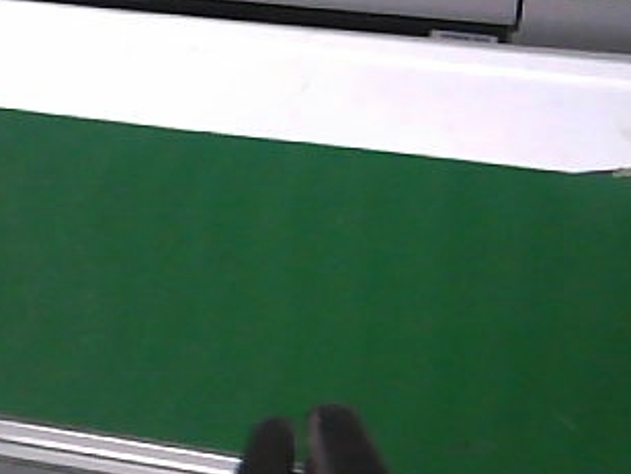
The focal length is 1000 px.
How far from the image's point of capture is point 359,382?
325mm

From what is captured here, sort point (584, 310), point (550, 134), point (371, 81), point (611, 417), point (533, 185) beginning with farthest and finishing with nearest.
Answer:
1. point (371, 81)
2. point (550, 134)
3. point (533, 185)
4. point (584, 310)
5. point (611, 417)

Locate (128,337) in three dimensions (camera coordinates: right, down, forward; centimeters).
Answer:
(-6.4, 3.4, 34.0)

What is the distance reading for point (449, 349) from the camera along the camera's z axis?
0.333 m

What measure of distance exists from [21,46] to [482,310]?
0.357 meters

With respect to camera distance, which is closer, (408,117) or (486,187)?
(486,187)

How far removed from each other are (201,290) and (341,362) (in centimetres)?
5.9

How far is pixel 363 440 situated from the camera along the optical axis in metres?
0.103

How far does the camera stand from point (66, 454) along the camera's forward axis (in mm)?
324

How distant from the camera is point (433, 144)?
19.67 inches

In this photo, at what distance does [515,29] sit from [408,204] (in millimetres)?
206

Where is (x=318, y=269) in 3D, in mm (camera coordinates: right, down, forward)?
(1, 12, 360)

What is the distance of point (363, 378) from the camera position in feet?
1.068

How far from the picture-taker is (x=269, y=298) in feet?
1.150

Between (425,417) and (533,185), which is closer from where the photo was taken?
(425,417)

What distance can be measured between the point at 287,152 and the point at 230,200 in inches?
1.33

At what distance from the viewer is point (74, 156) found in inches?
15.97

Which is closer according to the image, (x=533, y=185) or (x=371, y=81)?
(x=533, y=185)

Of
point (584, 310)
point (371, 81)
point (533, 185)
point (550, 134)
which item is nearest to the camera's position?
point (584, 310)

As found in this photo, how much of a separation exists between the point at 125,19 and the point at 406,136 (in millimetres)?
199

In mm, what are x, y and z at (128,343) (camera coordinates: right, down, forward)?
(-63, 36, 338)

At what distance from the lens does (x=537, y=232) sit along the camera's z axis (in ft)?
1.204

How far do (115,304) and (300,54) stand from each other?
0.252 meters
